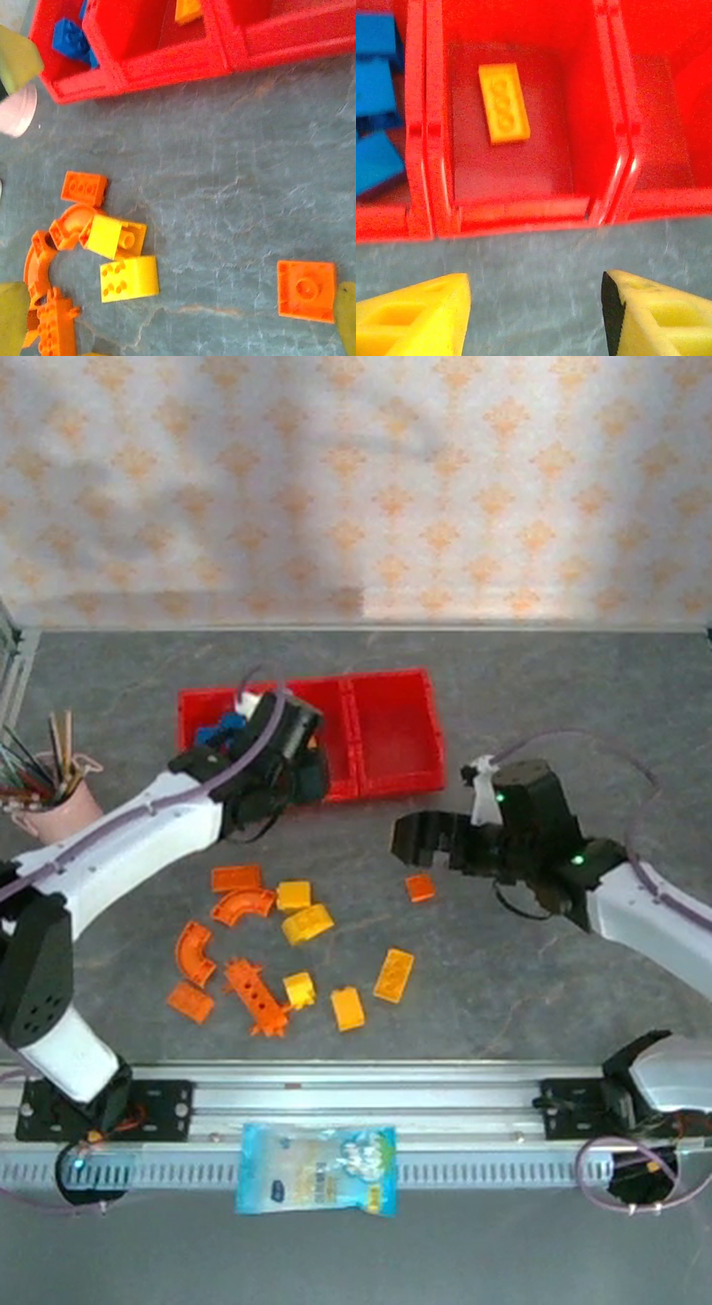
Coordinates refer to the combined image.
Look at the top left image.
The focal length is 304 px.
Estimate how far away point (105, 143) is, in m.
0.340
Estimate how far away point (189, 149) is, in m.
0.265
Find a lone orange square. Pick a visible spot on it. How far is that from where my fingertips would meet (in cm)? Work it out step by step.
Where the fingertips would meet: pixel (182, 296), depth ≈ 9.3 cm
Lone orange square: pixel (306, 289), depth ≈ 17.7 cm
Ahead = object depth - fingertip depth = 17.7 - 9.3 = 8.4 cm
Right of the fingertips ≈ 7.4 cm
Down from the fingertips ≈ 2.8 cm
Straight-line distance = √(ahead² + right² + down²) = √(8.4² + 7.4² + 2.8²) = 11.5 cm
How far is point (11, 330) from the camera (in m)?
0.084
